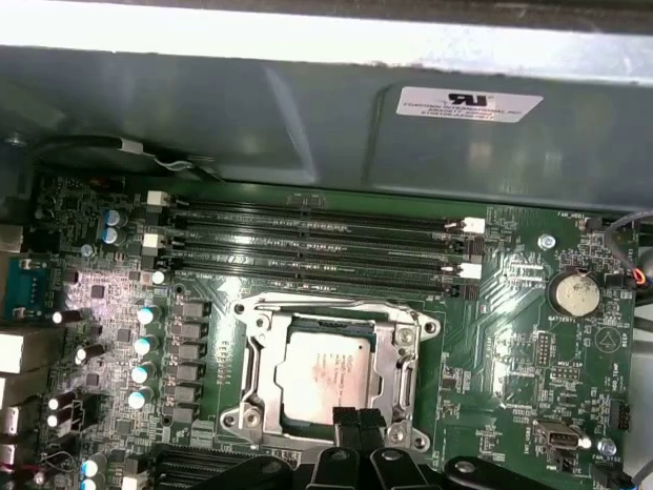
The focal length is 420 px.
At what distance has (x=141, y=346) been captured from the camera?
0.201 meters

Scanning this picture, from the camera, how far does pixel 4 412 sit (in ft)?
0.642

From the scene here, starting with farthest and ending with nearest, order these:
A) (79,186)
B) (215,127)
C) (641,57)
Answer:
(79,186), (215,127), (641,57)

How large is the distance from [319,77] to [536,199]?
0.139m

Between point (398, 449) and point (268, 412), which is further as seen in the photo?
point (268, 412)

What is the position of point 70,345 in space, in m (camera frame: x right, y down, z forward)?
(-0.132, 0.052, 0.211)

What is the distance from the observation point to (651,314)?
0.694 feet

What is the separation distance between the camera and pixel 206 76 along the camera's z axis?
0.099 meters

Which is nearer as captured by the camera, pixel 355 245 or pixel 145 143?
pixel 145 143

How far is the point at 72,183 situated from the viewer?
0.216 metres

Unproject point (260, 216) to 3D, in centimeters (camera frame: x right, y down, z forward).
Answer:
(-3.3, -1.4, 20.8)

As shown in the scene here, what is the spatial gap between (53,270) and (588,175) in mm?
246

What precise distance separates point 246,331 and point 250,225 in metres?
0.052

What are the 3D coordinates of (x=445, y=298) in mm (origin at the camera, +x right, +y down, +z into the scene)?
(58, 26, 202)

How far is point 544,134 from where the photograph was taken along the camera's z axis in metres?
0.110

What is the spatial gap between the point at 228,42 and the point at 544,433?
209 millimetres

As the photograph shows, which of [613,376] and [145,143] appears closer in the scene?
[145,143]

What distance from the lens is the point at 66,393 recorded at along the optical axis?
0.675 feet

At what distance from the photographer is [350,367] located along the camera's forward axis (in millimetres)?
196

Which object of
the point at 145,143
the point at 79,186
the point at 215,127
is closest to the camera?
the point at 215,127

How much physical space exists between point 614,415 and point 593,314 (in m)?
0.048

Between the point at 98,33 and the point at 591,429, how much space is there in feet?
0.792

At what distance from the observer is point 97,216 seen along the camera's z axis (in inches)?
8.45
